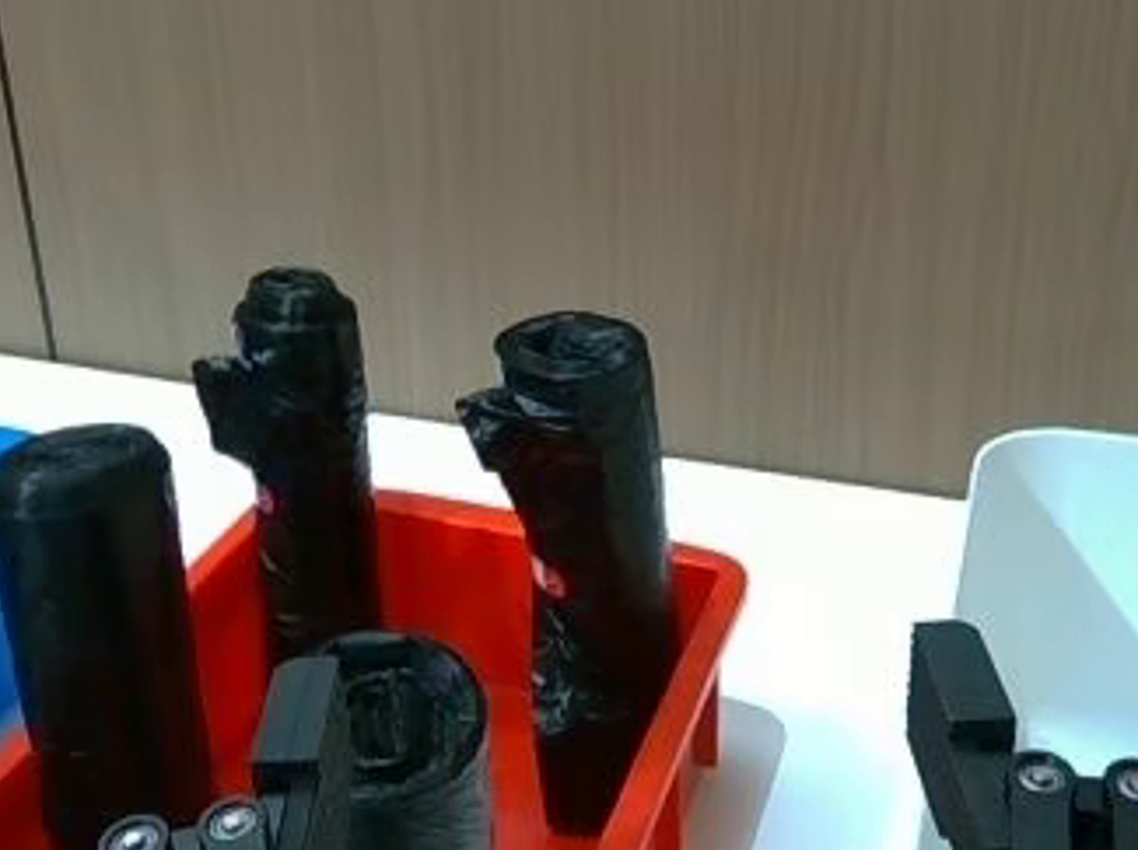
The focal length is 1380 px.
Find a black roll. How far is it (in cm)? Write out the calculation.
Pixel: (85, 543)
Opposite edges: (26, 722), (196, 698)
Apparent size = √((196 − 26)² + (722 − 698)²) = 172 px
Real size ≈ 4.1 cm
Distance = focal length × real size / apparent size = 1380 × 4.1 / 172 = 32.9 cm
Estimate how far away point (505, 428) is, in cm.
39.2
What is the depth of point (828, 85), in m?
0.58
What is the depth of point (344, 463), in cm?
44.8
